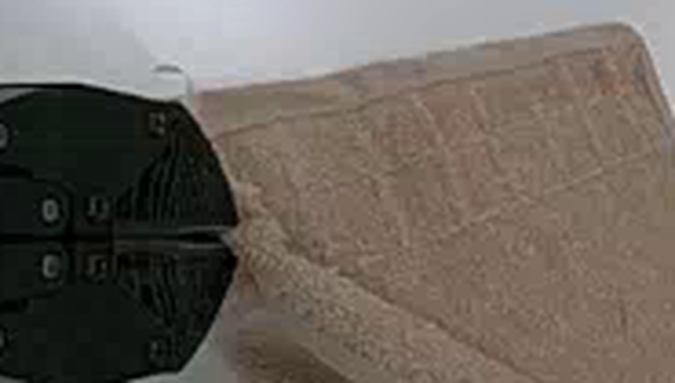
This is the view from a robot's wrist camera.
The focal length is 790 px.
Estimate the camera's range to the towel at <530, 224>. Approx. 313 mm
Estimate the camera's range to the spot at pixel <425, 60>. Approx. 323 mm
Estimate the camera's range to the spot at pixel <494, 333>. Approx. 286 mm
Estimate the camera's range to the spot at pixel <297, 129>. Approx. 282 mm
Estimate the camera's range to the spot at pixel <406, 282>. Approx. 278 mm
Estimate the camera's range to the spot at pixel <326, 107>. Approx. 291 mm
